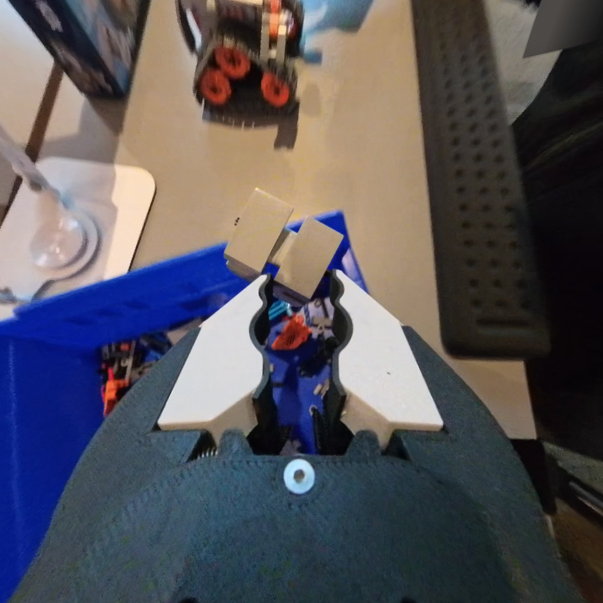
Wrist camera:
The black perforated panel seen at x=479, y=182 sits 285 mm from the camera.
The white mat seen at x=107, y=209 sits 306 mm from the camera.
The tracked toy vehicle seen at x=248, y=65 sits 291 mm from the camera.
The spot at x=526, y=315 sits 250 mm from the camera.
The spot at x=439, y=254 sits 279 mm from the camera.
